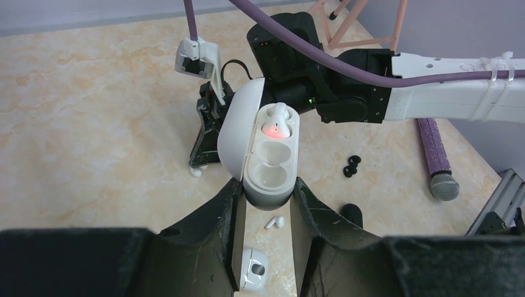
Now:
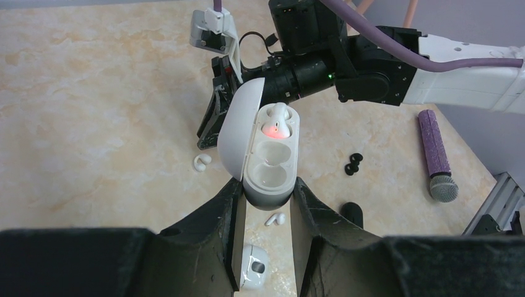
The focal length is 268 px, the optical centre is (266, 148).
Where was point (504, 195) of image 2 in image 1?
[510, 192]
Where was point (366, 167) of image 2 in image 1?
[364, 169]
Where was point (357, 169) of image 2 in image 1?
[356, 171]
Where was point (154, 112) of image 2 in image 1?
[155, 124]
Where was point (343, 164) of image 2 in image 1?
[341, 166]
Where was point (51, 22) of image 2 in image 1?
[57, 44]
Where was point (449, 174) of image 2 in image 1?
[449, 172]
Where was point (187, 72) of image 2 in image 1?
[185, 84]
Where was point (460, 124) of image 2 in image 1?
[461, 123]
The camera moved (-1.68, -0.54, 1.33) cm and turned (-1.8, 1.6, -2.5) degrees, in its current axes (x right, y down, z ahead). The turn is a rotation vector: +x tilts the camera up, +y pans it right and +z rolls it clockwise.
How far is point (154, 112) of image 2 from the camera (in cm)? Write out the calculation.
Match in image 1: (155, 124)
Lens distortion: small
Corrected for the turn = (155, 124) rotated by (1.8, -1.6, 2.5) degrees = (147, 110)
Disparity in x = 147 - 154 = -7 px, too small to triangulate
Depth ≈ 40.7 cm
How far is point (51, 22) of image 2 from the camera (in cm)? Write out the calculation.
Match in image 1: (57, 44)
Lens distortion: small
Corrected for the turn = (57, 44) rotated by (1.8, -1.6, 2.5) degrees = (47, 22)
Disparity in x = 47 - 51 = -4 px, too small to triangulate
Depth ≈ 40.5 cm
